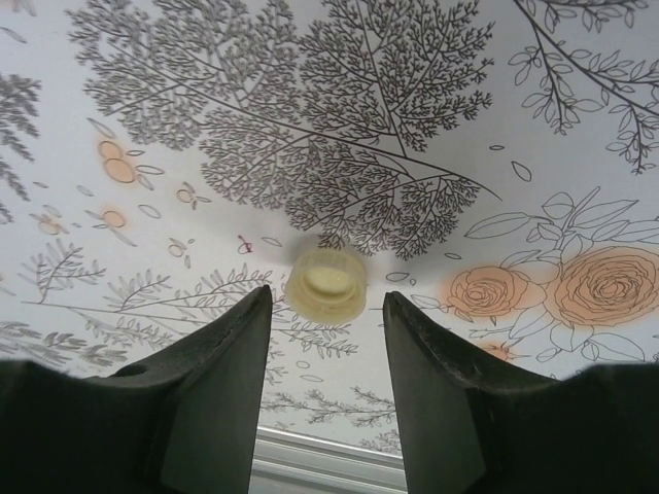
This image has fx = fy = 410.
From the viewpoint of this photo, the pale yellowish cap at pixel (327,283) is 0.16 metres away.
